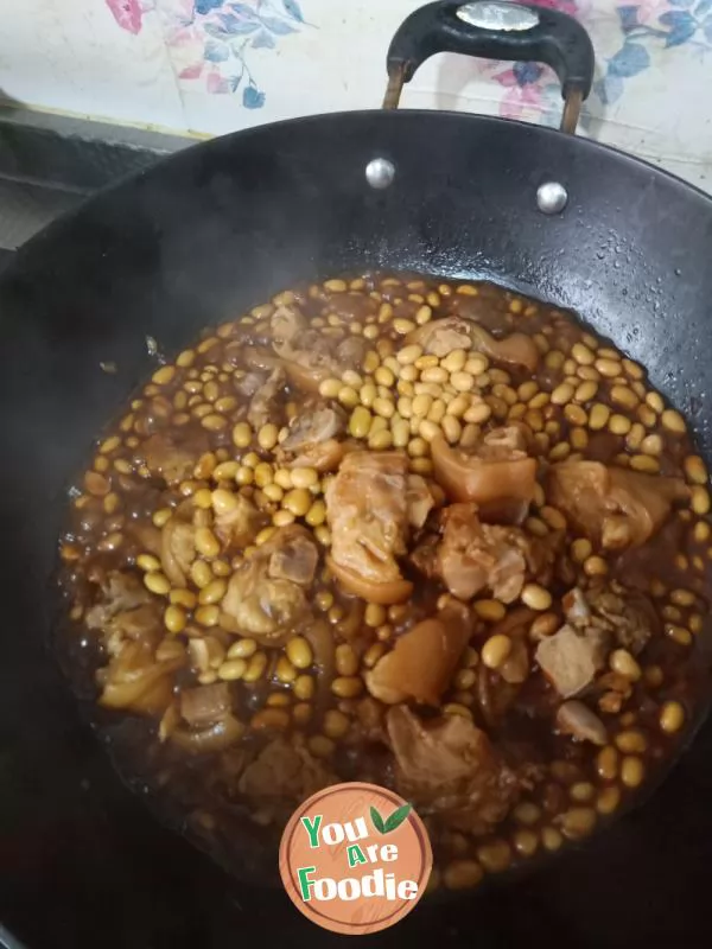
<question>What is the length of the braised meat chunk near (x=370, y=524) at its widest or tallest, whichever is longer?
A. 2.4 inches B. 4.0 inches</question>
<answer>A</answer>
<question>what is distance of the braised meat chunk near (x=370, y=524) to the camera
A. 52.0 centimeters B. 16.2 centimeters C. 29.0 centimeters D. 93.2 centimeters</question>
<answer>A</answer>
